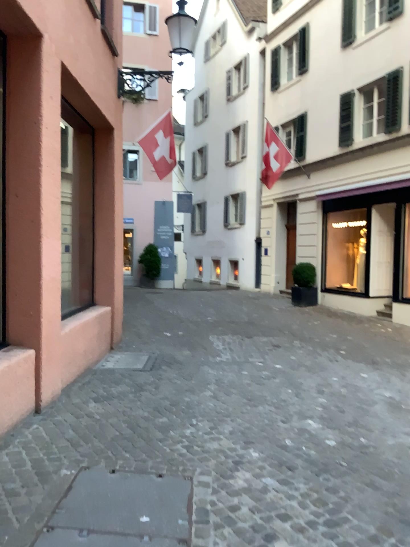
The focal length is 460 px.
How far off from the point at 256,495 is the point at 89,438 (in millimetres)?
1299

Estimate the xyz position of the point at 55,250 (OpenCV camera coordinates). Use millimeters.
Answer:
(-1369, -161, 4199)

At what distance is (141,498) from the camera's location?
2535 millimetres

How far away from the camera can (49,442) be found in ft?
10.4

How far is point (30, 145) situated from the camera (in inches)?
151

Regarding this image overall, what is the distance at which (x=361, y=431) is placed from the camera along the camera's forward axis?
12.8 ft

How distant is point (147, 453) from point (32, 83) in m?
3.09

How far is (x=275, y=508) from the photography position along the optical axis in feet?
8.37

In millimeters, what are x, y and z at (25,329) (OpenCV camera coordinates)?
(-1521, 524, 3885)

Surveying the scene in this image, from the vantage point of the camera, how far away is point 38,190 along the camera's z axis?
12.8 feet

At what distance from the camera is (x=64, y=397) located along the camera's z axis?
164 inches

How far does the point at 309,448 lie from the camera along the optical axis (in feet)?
11.3

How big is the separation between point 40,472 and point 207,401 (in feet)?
6.23

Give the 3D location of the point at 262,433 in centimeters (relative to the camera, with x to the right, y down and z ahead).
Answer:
(47, 133, 365)

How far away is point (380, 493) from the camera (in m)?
2.83

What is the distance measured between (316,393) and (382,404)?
67cm
